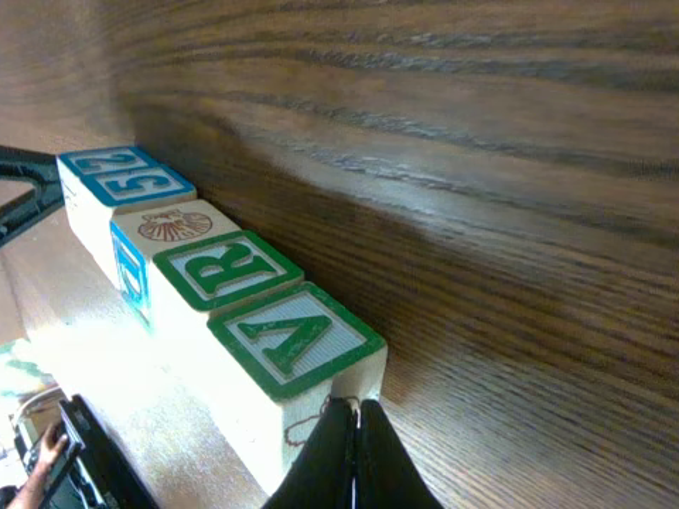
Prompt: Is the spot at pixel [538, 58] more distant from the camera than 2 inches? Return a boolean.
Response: True

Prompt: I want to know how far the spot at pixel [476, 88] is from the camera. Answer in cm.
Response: 7.7 centimeters.

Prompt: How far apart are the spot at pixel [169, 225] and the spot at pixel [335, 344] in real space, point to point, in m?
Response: 0.067 meters.

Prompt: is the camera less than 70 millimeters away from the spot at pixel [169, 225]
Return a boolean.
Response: False

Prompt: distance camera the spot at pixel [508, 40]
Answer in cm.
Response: 7.1 centimeters.

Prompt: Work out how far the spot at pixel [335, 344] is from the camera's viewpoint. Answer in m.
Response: 0.100 meters.

